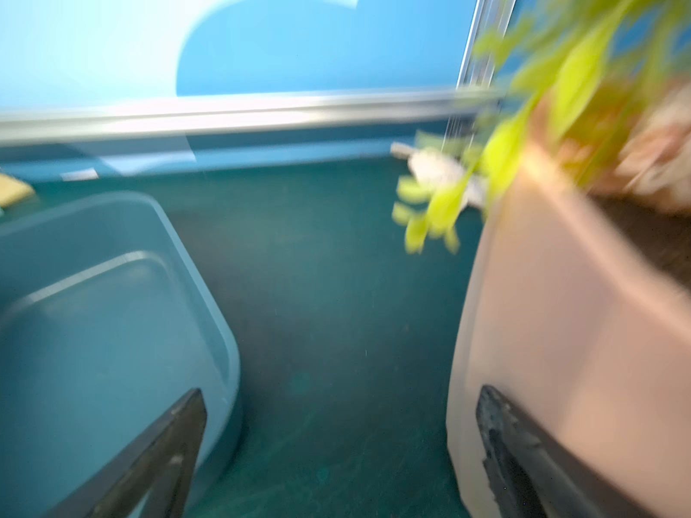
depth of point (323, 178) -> 42.7 centimeters
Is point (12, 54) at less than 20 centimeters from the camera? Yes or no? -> No
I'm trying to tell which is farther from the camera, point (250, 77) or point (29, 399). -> Point (250, 77)
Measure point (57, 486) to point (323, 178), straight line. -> 37.5 centimeters
